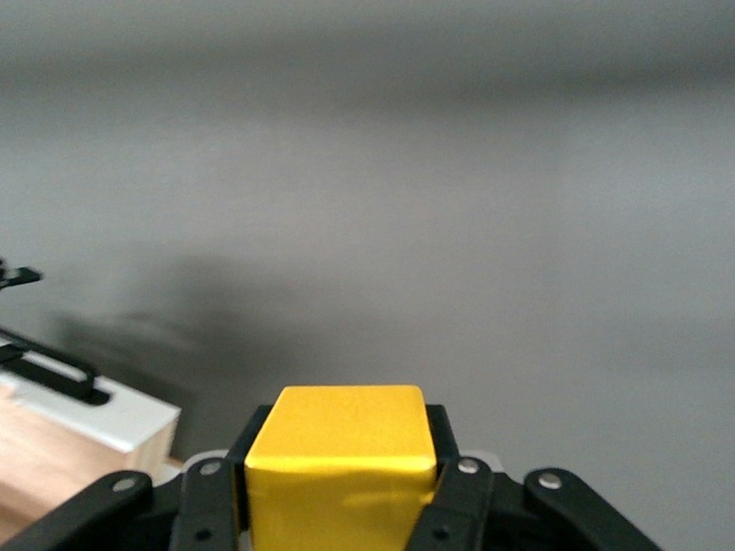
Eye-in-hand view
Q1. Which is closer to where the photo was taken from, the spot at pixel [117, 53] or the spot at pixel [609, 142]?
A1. The spot at pixel [609, 142]

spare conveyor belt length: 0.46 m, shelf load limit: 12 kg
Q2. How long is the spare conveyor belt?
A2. The spare conveyor belt is 0.46 m long.

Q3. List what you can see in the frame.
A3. A shiny yellow block, black gripper fingers with screws, a pale wooden piece with a white top, some black hardware at the left, and a plain grey background.

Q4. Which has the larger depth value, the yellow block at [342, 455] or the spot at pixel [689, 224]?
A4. The spot at pixel [689, 224]

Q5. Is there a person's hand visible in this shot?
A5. No, there's no hand in view.

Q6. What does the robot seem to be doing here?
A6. Gripping a yellow block

